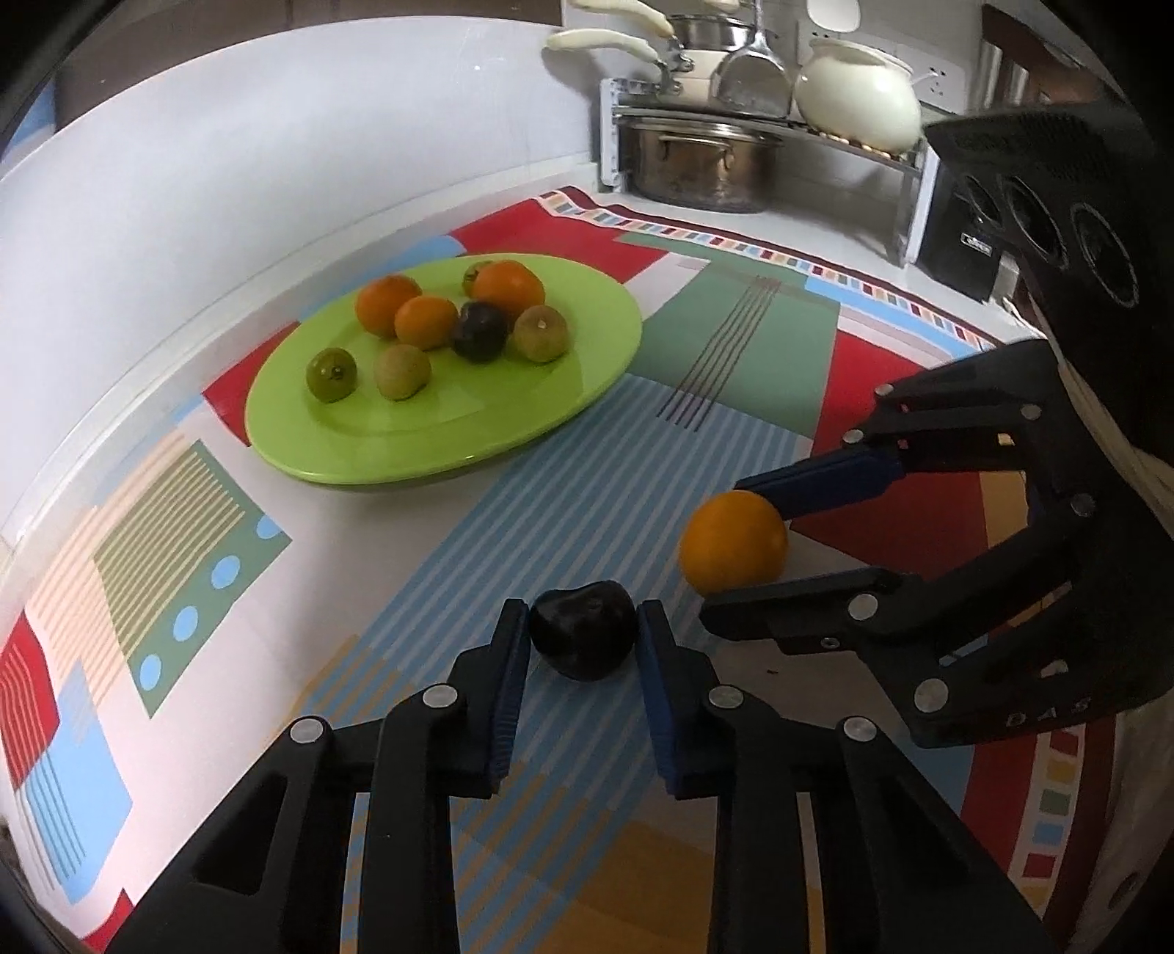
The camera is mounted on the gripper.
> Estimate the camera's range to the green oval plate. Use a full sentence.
The distance from the camera to the green oval plate is 19.2 cm.
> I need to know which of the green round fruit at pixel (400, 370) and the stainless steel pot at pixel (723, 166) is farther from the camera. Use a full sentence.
Comparing the stainless steel pot at pixel (723, 166) and the green round fruit at pixel (400, 370), the more distant object is the stainless steel pot.
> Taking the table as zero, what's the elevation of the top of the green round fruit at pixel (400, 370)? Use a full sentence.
The top of the green round fruit at pixel (400, 370) is 2.6 cm above the table.
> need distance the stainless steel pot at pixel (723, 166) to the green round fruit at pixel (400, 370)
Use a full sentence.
A straight line from the stainless steel pot at pixel (723, 166) to the green round fruit at pixel (400, 370) would be 45.2 cm long.
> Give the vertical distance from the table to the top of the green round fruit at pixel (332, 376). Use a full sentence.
The top of the green round fruit at pixel (332, 376) is 2.8 cm above the table.
